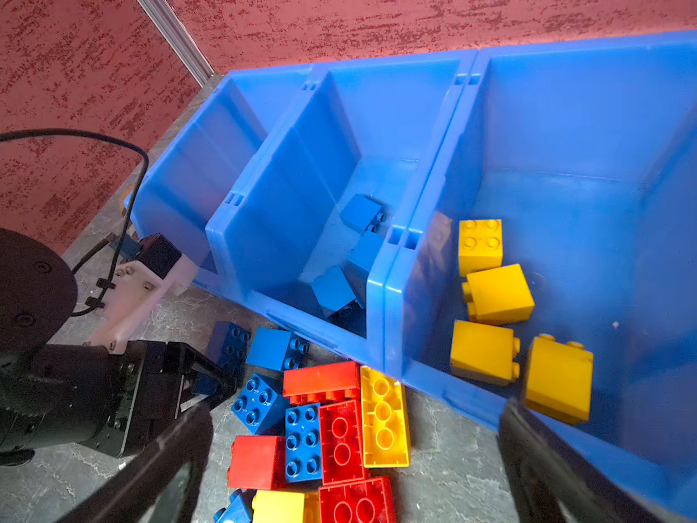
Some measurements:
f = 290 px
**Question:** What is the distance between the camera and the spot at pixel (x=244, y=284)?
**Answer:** 256 mm

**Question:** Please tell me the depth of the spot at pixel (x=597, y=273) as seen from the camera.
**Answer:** 228 mm

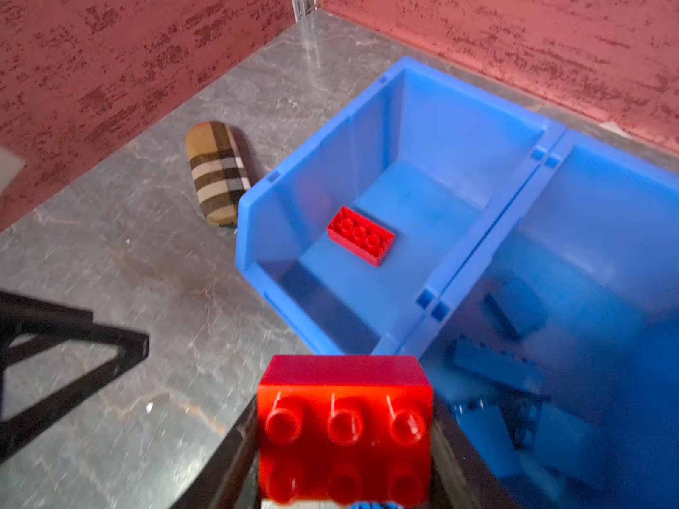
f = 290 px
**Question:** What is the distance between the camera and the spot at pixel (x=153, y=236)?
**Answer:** 350 mm

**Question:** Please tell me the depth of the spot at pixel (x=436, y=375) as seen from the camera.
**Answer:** 251 mm

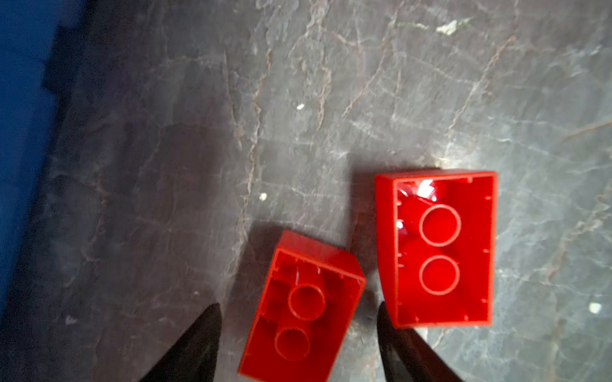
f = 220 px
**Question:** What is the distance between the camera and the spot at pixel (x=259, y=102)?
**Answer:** 91 mm

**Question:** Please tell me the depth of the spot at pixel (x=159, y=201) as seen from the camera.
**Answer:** 97 mm

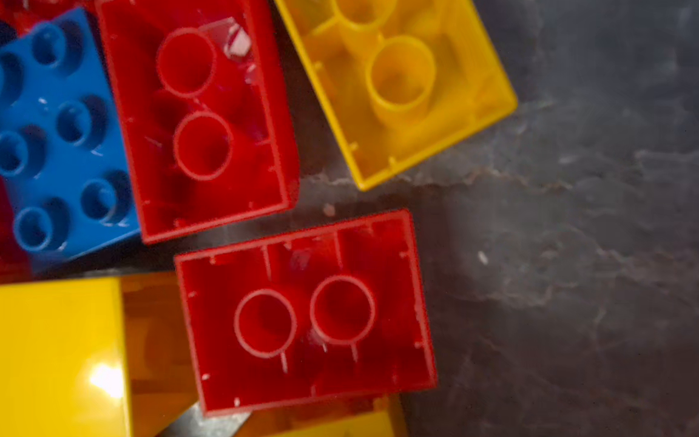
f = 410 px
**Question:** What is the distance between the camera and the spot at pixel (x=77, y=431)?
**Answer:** 74 mm

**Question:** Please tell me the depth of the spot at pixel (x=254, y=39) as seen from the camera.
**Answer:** 83 mm

